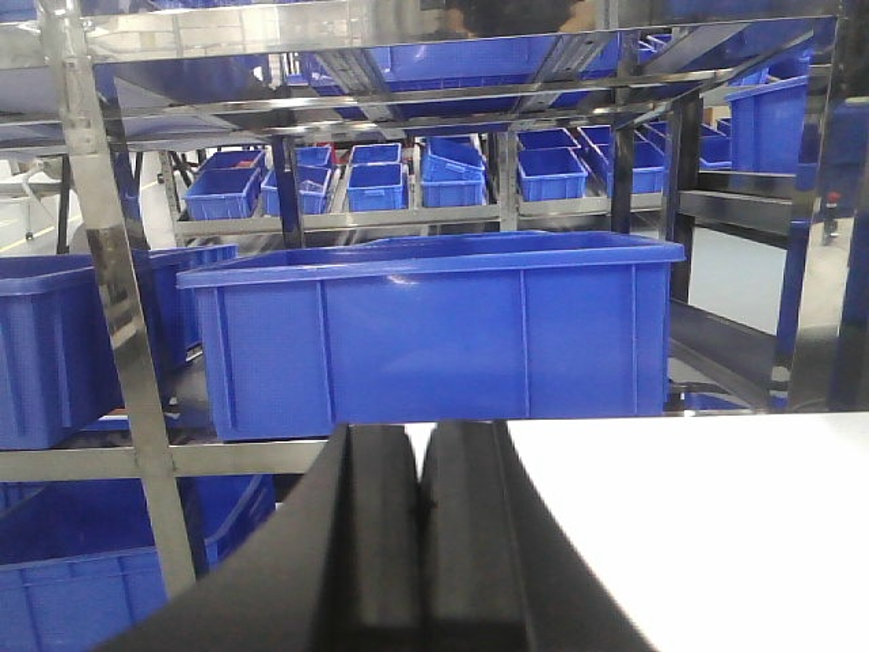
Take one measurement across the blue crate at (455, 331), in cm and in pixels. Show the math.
Actual span ≈ 44.5 cm
Edge pixels: (203, 347), (670, 318)
Span in the image = √((670 − 203)² + (347 − 318)²) = 468 px
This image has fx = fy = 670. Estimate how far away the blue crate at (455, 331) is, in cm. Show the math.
Depth = focal length × actual span / span in the image = 670 × 44.5 / 468 = 63.7 cm
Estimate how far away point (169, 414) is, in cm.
69.2
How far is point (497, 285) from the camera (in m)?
0.621
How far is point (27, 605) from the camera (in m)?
0.954
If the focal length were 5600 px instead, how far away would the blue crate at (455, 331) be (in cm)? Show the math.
Depth = focal length × actual span / span in the image = 5600 × 44.5 / 468 = 532.5 cm
